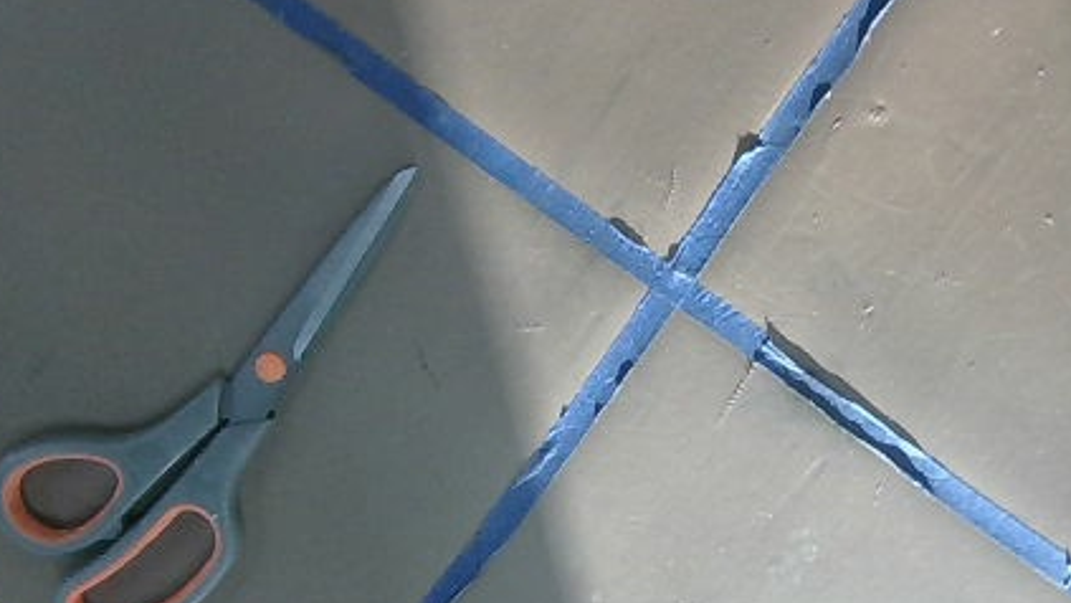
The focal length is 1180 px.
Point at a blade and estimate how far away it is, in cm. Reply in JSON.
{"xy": [287, 343], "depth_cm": 38.4}
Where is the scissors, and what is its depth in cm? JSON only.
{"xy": [153, 490], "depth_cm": 39.5}
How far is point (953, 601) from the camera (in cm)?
40.9
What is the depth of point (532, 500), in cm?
40.1
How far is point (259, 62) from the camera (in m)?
0.366
